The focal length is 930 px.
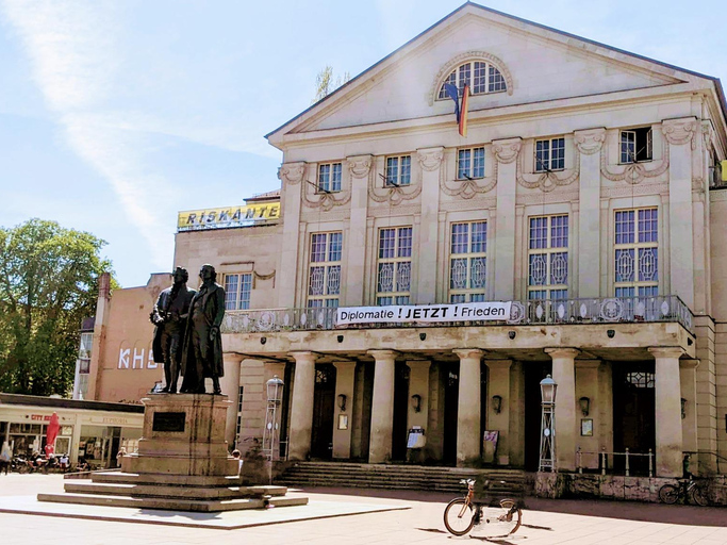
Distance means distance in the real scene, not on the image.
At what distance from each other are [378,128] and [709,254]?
45.3 ft

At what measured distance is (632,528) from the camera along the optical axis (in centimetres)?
1884

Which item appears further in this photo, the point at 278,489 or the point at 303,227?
the point at 303,227

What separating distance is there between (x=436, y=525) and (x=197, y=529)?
5.16 metres

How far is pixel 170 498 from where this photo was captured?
56.8ft

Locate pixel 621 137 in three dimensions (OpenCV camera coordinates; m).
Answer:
(9.47, -4.95, 34.28)

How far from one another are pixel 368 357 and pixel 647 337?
35.2 feet

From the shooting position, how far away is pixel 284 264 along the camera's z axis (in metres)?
38.9

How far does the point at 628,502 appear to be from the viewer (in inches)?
1045

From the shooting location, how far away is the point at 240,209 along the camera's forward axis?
137ft

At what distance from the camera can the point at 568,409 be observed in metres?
29.3

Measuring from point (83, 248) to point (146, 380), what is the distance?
12301mm

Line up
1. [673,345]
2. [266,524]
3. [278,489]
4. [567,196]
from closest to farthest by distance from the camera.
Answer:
1. [266,524]
2. [278,489]
3. [673,345]
4. [567,196]

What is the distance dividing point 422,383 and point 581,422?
625cm

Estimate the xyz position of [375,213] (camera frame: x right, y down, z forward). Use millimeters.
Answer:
(476, -2401, 37845)

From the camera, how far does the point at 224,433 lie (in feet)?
62.6

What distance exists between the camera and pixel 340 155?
39154mm

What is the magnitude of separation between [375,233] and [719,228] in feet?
42.6

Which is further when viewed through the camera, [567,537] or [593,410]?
[593,410]

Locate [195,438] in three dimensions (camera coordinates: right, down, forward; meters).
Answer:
(-3.32, 3.26, 18.35)

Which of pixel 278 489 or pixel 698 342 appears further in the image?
pixel 698 342

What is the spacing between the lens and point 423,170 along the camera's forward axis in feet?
122

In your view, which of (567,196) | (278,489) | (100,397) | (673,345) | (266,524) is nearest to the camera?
(266,524)
